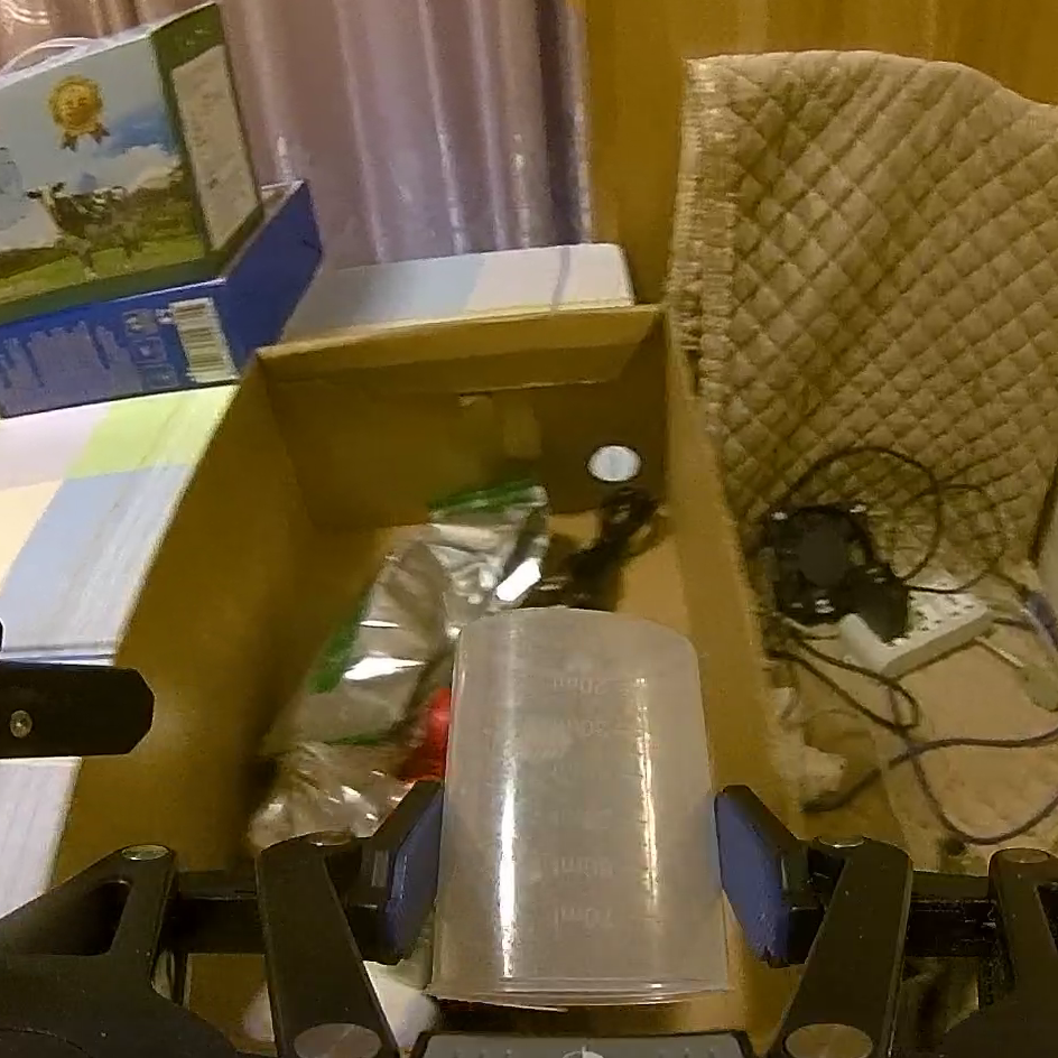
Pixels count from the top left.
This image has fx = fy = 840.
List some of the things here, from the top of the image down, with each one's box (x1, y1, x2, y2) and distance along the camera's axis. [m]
brown cardboard box: [57, 308, 779, 875]; 0.433 m
black power adapter: [762, 504, 910, 642]; 0.803 m
white power strip: [837, 591, 995, 678]; 0.779 m
red object: [398, 687, 452, 782]; 0.321 m

